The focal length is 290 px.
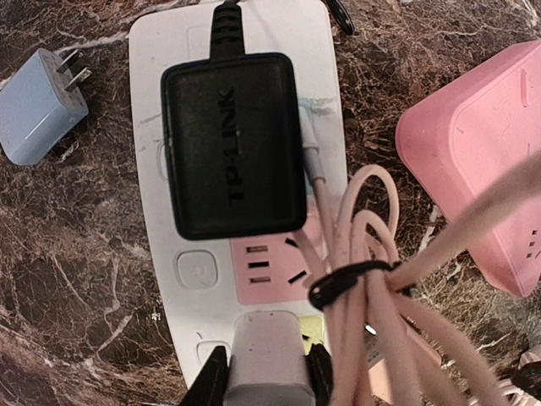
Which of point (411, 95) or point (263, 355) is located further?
point (411, 95)

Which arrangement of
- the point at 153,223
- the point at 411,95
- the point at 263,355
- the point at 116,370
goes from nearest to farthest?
the point at 263,355 < the point at 153,223 < the point at 411,95 < the point at 116,370

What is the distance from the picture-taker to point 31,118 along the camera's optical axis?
0.098 metres

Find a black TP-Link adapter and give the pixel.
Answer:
(232, 144)

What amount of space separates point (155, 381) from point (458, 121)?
0.207 m

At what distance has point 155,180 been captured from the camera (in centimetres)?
10.2

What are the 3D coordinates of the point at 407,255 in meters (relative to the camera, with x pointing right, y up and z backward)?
(0.077, -0.027, -0.140)

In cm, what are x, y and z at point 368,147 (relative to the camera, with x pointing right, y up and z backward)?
(5.0, 2.7, -13.0)

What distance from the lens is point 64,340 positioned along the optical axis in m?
0.146

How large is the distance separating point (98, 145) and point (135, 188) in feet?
0.098

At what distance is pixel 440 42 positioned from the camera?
12.1 cm

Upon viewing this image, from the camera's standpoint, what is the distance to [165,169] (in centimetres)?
10.1

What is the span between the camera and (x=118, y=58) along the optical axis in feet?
0.393

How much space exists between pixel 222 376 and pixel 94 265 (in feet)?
0.336

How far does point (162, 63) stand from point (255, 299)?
96 mm

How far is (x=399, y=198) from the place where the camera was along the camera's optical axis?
0.135 metres

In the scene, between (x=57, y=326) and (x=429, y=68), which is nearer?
(x=429, y=68)

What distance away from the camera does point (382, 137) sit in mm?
129

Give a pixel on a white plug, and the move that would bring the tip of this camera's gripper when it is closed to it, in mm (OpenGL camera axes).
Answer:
[266,359], offset (-1, 8, 14)
